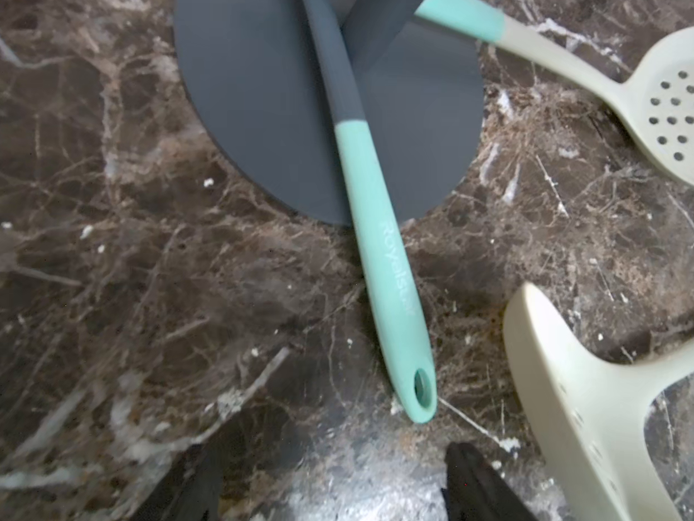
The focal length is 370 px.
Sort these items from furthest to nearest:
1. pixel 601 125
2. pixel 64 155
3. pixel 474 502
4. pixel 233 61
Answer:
pixel 601 125 > pixel 233 61 > pixel 64 155 > pixel 474 502

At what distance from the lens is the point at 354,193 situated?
137 mm

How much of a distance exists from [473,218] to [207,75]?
0.410 ft

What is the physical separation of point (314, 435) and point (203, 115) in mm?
112

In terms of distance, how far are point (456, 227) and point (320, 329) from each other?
0.077 meters

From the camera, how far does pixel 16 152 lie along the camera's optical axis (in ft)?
0.352

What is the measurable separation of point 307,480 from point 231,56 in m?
0.143

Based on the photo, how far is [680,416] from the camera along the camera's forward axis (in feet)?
0.695

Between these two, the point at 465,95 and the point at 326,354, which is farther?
the point at 465,95

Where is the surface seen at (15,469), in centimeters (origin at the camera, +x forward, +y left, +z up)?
(9.8, 9.0, -5.3)

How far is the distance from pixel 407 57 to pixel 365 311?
10.8cm

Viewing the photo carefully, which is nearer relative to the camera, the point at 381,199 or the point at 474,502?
the point at 474,502

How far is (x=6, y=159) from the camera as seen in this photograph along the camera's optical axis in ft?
0.348

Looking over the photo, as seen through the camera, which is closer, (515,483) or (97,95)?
(97,95)

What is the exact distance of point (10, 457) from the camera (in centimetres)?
9.8

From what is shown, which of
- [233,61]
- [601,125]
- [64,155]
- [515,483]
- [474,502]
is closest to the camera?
[474,502]

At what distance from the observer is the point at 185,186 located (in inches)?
4.95

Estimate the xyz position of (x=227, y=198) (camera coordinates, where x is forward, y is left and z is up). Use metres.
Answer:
(0.131, 0.043, 0.021)

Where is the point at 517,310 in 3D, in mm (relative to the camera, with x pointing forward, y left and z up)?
(163, -72, -20)

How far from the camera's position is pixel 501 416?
0.164 meters

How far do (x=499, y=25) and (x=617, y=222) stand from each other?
12.5 centimetres

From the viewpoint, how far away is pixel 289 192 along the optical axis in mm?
137

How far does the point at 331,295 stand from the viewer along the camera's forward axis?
5.56 inches
